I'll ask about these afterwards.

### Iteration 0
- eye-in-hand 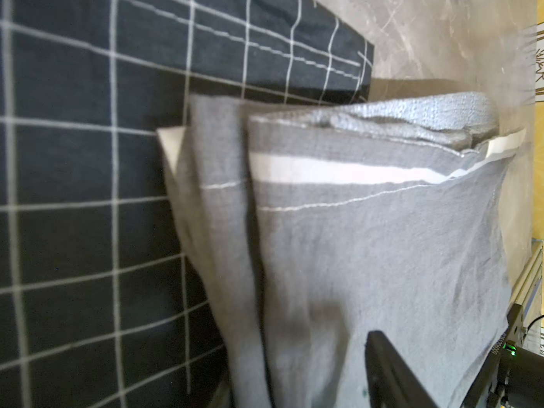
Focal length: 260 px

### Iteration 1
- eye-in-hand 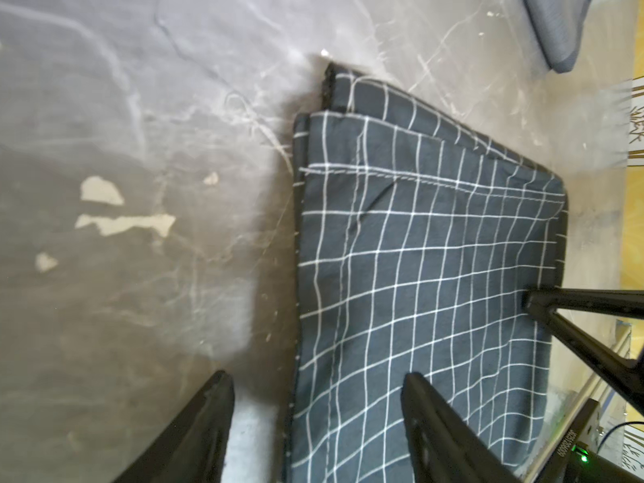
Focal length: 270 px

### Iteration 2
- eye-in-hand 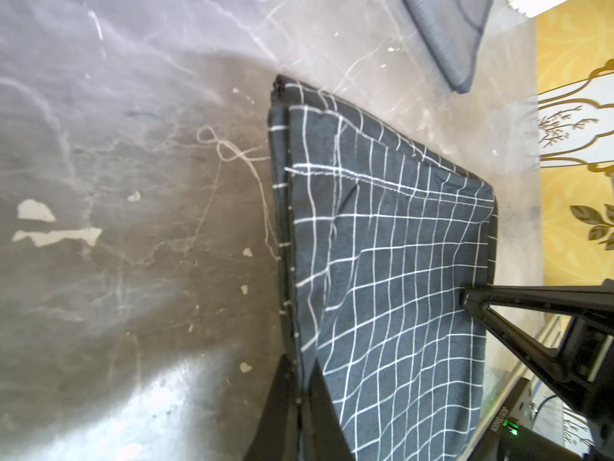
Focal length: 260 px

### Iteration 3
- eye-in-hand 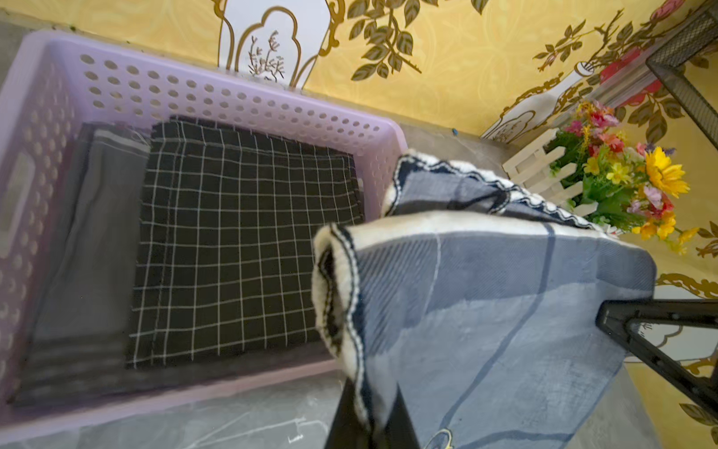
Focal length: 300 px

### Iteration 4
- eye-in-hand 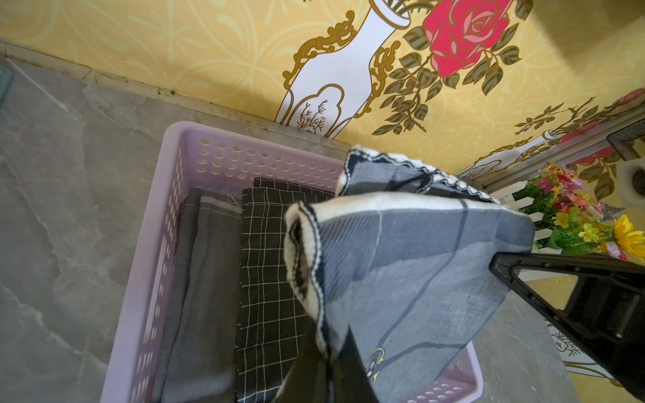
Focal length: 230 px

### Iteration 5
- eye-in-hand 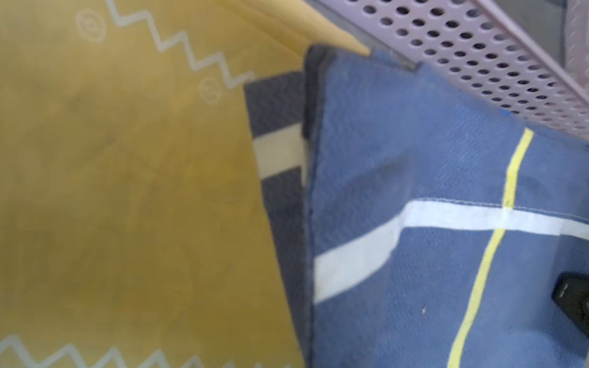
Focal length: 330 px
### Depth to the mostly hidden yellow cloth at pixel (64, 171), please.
about 14.5 centimeters

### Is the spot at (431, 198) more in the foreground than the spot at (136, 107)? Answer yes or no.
yes

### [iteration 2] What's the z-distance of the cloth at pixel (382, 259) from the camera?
about 16.2 centimeters

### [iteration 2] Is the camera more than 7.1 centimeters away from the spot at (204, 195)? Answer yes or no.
yes

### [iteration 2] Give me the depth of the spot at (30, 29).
about 8.3 centimeters

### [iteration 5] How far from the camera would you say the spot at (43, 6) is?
about 14.1 centimeters

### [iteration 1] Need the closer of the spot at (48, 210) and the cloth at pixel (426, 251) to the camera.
the spot at (48, 210)

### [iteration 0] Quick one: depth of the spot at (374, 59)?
about 13.7 centimeters

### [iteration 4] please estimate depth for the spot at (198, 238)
about 21.9 centimeters

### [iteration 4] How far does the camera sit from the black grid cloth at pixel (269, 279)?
about 23.4 centimeters

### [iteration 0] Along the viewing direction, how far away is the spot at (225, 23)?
about 8.2 centimeters

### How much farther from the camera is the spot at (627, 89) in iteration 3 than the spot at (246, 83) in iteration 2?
46.7 centimeters

